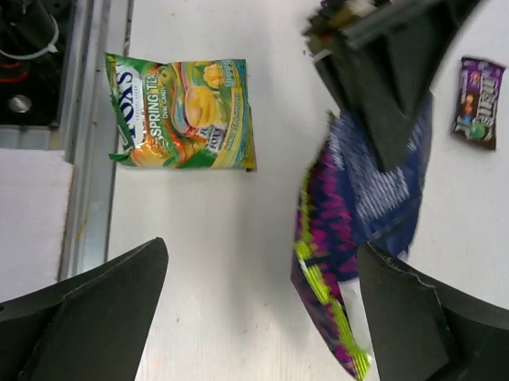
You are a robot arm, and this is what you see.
Give a pixel on the large dark blue-purple bag, and its distance along the optical axis in mm.
(372,214), 218 mm
Find the green-yellow bag and give the pixel.
(180,114)
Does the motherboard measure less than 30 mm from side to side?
no motherboard visible
width check, the small brown packet vs 100 mm: is it wider
no
